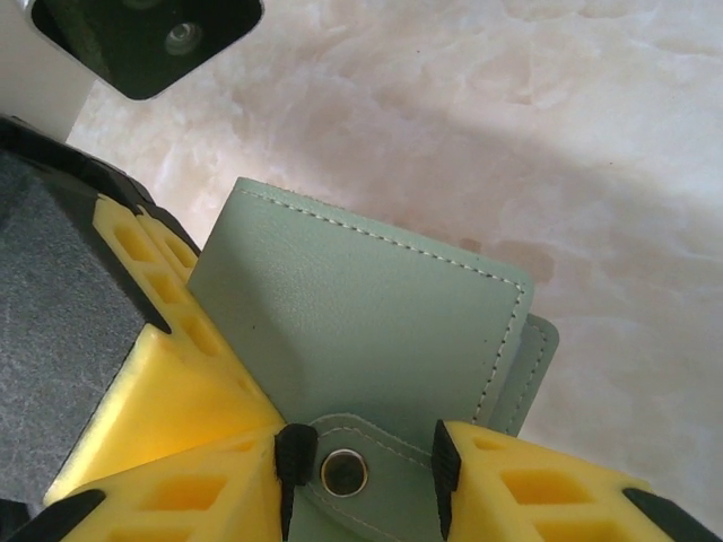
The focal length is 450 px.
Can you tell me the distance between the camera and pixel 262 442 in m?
0.079

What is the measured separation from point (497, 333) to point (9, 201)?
0.092 metres

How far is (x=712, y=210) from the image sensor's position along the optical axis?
0.476ft

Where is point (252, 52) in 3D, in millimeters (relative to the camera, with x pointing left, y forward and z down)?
(78, 317, -161)

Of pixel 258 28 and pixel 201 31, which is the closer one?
pixel 201 31

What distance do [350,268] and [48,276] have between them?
0.178 ft

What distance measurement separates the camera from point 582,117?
17.7cm

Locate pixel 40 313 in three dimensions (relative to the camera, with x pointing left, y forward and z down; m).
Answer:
(0.055, 0.075, 0.006)

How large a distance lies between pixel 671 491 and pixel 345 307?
11.9cm

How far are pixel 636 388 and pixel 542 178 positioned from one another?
85 mm

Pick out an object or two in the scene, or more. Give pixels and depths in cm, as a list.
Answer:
- snap strap (345,472): 9.0 cm

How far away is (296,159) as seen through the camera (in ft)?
0.853

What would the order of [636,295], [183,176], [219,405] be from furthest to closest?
[183,176] > [636,295] > [219,405]

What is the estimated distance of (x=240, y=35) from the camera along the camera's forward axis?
0.120 metres

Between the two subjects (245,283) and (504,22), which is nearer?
(245,283)

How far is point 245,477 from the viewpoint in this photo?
67 millimetres

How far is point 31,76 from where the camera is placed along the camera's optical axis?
49.4 centimetres

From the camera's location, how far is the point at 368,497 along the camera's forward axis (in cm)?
8.9
